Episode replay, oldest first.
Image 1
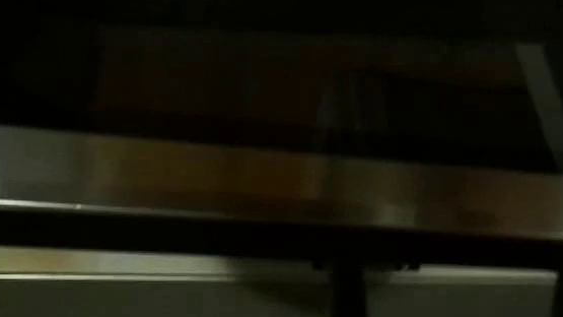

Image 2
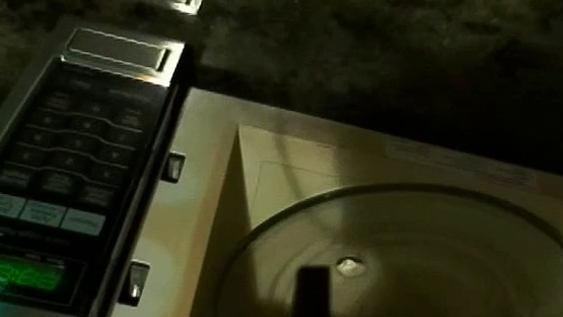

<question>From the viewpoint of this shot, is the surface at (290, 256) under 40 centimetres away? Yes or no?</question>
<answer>no</answer>
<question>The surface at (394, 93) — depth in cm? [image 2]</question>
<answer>57.2 centimetres</answer>
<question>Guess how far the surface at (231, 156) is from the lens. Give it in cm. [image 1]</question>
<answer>32.4 centimetres</answer>
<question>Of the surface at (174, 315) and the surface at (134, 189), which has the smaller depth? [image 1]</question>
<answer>the surface at (134, 189)</answer>
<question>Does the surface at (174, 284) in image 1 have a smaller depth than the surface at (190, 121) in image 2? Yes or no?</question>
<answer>yes</answer>
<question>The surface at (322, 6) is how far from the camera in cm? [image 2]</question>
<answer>53.6 centimetres</answer>
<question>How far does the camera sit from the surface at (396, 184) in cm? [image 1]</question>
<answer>33.5 centimetres</answer>
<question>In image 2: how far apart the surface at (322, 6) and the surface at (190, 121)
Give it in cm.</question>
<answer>12.3 centimetres</answer>
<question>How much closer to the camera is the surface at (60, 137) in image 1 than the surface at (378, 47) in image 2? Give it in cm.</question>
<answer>24.1 centimetres</answer>
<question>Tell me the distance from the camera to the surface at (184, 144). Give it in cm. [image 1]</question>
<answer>32.2 centimetres</answer>
